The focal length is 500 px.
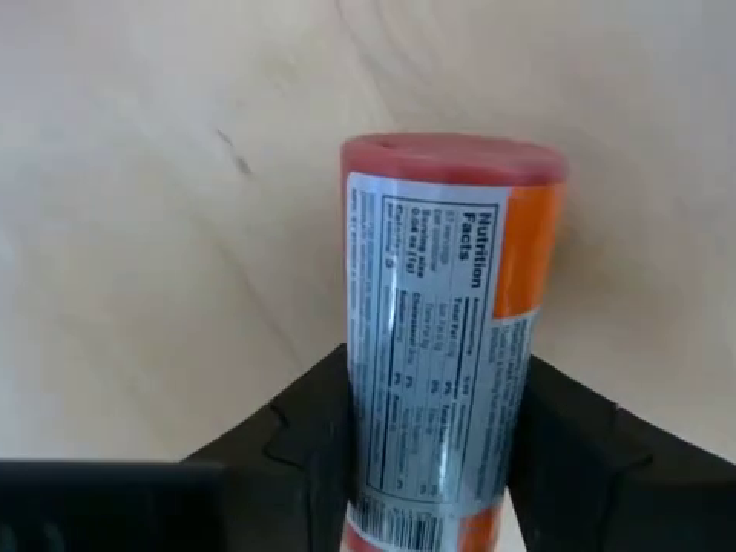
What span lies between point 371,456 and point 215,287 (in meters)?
0.06

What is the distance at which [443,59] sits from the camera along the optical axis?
0.10m

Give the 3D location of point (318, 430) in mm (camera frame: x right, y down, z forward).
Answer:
(-7, 21, 69)

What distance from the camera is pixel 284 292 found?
0.391ft

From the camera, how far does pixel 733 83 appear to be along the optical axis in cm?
10.1

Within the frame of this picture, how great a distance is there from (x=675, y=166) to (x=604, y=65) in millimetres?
27

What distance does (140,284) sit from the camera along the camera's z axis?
0.12m

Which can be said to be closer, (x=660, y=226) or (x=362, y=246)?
(x=362, y=246)

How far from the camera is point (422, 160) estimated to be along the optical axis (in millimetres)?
68

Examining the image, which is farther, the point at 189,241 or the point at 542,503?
the point at 189,241

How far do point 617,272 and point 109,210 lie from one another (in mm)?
119

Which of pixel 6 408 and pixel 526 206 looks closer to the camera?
pixel 526 206

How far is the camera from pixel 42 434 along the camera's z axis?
0.14 m

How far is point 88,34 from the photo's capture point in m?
0.11

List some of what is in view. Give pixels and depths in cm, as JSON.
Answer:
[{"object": "red-capped bottle", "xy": [439, 328], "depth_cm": 7.5}]

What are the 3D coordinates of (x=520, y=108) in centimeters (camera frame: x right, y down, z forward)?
(3.2, -3.5, 10.5)

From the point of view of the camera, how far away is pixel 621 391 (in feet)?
0.40

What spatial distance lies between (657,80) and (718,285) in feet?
0.16
